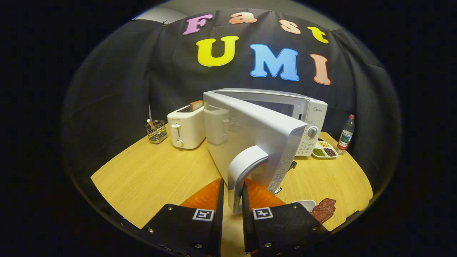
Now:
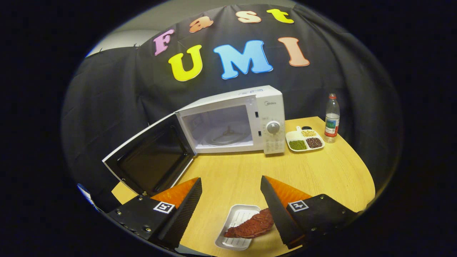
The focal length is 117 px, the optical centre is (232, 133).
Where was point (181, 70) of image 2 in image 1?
[208, 55]
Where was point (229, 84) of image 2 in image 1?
[255, 82]
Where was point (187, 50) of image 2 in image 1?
[222, 38]
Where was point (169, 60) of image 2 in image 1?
[197, 42]
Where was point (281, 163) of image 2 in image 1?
[308, 165]
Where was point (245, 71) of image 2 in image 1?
[274, 74]
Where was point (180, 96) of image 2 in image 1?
[197, 81]
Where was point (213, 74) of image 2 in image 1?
[242, 68]
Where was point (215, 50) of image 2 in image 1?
[251, 46]
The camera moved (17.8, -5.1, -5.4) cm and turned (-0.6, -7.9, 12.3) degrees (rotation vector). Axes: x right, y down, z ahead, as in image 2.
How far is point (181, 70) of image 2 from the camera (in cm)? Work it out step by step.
Same point in image 1: (208, 55)
Lens distortion: too large to triangulate
Depth ≈ 72.9 cm
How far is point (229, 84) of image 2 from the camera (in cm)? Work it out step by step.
Same point in image 1: (255, 82)
Lens distortion: too large to triangulate
Depth ≈ 72.8 cm
